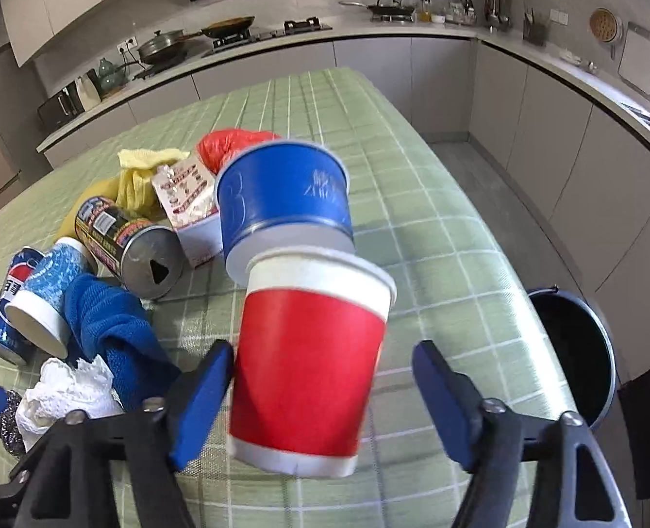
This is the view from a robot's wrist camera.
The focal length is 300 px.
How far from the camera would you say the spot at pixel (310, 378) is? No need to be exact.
9 centimeters
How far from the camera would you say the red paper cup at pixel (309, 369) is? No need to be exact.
9 centimeters
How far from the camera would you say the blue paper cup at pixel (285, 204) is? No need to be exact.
13 centimeters
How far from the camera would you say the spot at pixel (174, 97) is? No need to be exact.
131 centimeters
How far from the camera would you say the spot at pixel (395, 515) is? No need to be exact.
10 centimeters
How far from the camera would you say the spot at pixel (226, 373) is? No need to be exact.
10 centimeters
